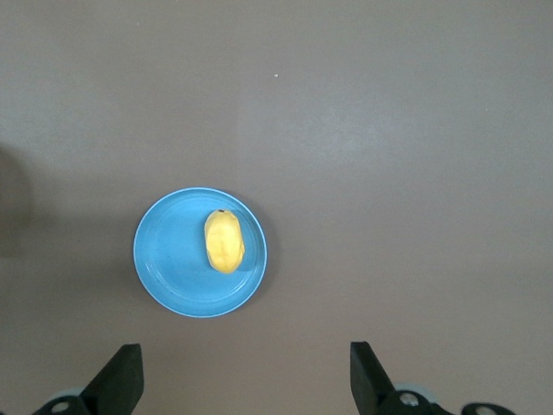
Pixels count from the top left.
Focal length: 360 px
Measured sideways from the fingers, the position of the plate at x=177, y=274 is 12.8 centimetres to the left.
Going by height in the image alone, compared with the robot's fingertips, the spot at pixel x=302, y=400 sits lower.
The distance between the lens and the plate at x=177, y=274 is 54.8 centimetres.
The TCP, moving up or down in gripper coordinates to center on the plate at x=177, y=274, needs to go 6.8 centimetres down.
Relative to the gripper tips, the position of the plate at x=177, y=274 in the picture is higher.
